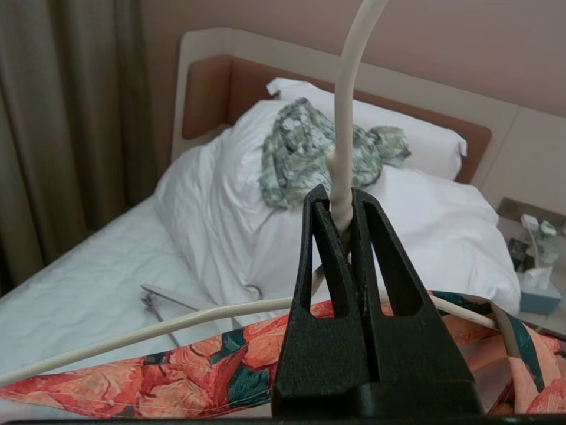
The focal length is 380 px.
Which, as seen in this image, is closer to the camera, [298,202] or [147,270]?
[298,202]

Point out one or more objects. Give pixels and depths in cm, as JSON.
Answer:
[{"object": "pale green leafy garment", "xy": [314, 153], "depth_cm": 97.7}]

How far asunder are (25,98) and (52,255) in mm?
659

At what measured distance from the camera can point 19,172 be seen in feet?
4.967

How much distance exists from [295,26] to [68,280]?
1.242m

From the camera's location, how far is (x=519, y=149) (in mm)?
1450

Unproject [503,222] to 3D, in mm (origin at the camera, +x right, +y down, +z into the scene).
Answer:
(970, 43, 1592)

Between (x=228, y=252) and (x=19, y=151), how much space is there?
40.77 inches

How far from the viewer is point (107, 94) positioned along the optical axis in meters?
1.787

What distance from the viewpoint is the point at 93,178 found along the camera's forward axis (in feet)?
6.094

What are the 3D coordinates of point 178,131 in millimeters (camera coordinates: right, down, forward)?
(-396, -309, 1492)

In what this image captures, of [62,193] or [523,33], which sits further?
[62,193]

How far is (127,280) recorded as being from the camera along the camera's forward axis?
1080mm

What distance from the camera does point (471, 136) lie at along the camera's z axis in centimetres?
147.2

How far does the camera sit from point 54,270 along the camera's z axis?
107.2cm

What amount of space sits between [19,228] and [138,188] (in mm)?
629

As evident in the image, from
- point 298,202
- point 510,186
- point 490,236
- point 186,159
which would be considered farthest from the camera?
point 510,186

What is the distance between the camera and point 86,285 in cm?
104.4
